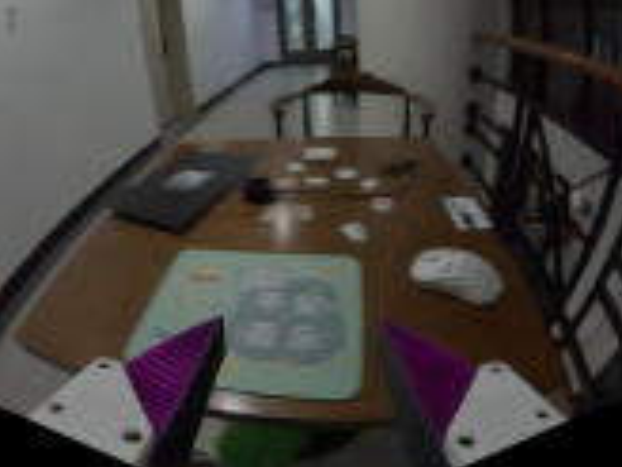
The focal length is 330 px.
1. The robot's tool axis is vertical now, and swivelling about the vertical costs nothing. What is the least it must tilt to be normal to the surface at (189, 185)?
1°
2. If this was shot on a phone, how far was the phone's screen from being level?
54°
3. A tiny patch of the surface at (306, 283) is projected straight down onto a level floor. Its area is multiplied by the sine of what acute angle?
90°
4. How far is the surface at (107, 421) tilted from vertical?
62°
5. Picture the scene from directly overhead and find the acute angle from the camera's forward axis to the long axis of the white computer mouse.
59°
